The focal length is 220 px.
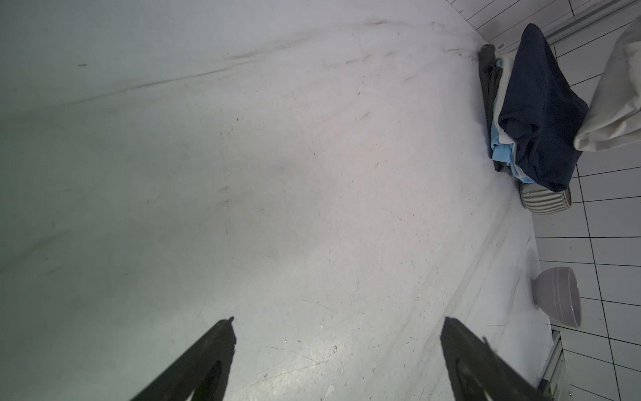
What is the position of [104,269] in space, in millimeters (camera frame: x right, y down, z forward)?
(-109, 30, 108)

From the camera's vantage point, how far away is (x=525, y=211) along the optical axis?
543 millimetres

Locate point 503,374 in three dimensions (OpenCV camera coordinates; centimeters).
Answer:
(5.0, 4.6, 6.5)

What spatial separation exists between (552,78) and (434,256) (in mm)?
413

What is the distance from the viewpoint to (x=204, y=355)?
0.075 meters

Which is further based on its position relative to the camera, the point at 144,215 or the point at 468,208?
the point at 468,208

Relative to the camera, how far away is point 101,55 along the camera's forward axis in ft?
0.381

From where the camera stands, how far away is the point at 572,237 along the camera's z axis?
1.789 ft

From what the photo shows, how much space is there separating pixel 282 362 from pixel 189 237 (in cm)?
10.0

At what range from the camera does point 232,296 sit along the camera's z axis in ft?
0.461

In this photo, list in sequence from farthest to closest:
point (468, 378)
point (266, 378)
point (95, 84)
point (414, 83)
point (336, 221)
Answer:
point (414, 83) → point (336, 221) → point (266, 378) → point (95, 84) → point (468, 378)

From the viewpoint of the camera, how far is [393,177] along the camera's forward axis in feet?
0.823

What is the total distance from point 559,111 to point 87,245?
2.147ft

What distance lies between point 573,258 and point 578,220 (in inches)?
3.45

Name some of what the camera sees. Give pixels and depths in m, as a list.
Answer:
- desk (277, 174): 0.168 m
- ribbed bowl (546, 203): 0.475 m
- navy shirt (541, 114): 0.361 m

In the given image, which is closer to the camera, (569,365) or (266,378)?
(266,378)

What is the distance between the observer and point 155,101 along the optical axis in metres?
0.128

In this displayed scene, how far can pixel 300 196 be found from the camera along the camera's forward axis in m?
0.177
